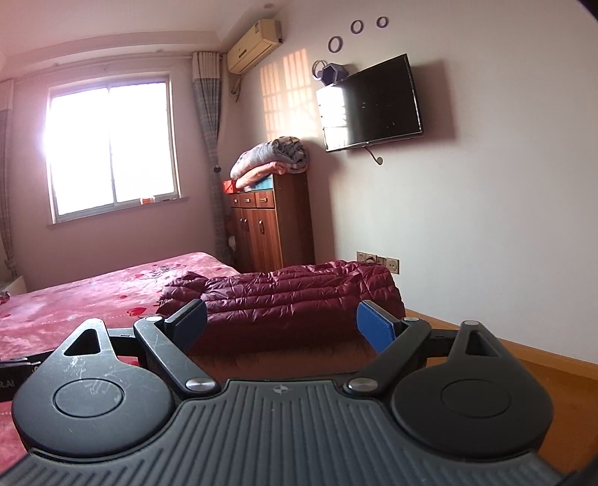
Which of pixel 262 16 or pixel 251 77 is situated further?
pixel 251 77

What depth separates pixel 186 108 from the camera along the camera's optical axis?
2393 millimetres

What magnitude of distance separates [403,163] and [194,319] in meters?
1.34

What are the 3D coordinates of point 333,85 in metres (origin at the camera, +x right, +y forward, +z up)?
(0.218, 1.348, 0.911)

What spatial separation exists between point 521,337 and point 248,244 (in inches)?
85.37

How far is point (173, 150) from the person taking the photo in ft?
7.94

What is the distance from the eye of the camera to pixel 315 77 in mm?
1542

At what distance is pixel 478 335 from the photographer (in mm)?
74

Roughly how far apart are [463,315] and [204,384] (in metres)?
1.43

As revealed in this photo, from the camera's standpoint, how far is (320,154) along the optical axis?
5.773 feet

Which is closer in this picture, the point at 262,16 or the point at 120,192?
the point at 262,16

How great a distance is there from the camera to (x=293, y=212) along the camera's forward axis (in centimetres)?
195.0

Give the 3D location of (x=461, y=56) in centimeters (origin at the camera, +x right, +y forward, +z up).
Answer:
(68.0, 76.5, 77.7)

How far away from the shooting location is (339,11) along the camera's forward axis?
1158 mm

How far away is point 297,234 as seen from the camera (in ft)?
6.54

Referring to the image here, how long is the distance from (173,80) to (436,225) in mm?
2714

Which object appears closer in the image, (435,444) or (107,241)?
(435,444)

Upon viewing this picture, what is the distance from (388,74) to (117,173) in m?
2.45

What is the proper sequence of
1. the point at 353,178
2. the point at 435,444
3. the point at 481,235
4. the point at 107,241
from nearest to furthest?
the point at 435,444 < the point at 481,235 < the point at 353,178 < the point at 107,241

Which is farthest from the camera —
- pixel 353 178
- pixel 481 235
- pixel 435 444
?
pixel 353 178

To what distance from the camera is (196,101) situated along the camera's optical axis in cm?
237.1

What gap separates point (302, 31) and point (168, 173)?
1832 mm

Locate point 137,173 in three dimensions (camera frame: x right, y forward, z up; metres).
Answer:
(-1.549, 2.318, 0.723)
